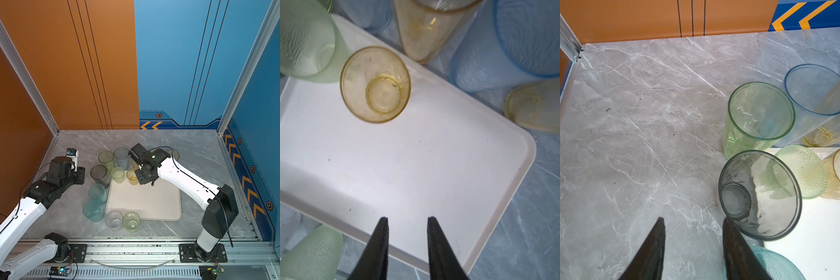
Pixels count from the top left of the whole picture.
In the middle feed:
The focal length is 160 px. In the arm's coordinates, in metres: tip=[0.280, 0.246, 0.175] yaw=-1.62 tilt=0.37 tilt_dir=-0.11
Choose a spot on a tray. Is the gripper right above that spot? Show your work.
Tray: pixel (410, 170)
Spot straight below the gripper: (406, 159)
Error right in the picture ≈ 0.005 m
Error up in the picture ≈ -0.017 m
Picture right, in the arm's axes = (cos(yaw), sin(yaw)) = (cos(-1.62), sin(-1.62)) = (-0.049, -0.999)
Picture up, in the arm's axes = (-sin(yaw), cos(yaw)) = (0.999, -0.049)
Move = error right × picture right + error up × picture up = 0.005 × (-0.049, -0.999) + (-0.017) × (0.999, -0.049) = (-0.017, -0.004) m
New position = tip + move = (0.280, 0.246) + (-0.017, -0.004) = (0.263, 0.242) m
Length of the move = √((-0.017)² + (-0.004)²) = 0.017 m
Lined up (within 0.02 m)? 0.017 < 0.02, so yes
